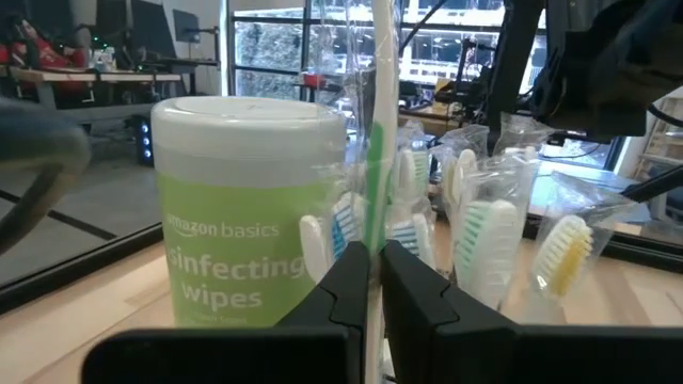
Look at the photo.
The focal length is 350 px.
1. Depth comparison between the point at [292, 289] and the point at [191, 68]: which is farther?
point at [191, 68]
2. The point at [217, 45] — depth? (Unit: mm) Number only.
4381
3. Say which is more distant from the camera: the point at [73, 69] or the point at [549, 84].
point at [73, 69]
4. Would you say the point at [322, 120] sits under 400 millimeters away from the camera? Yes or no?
Yes.
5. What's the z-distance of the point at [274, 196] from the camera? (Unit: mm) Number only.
161
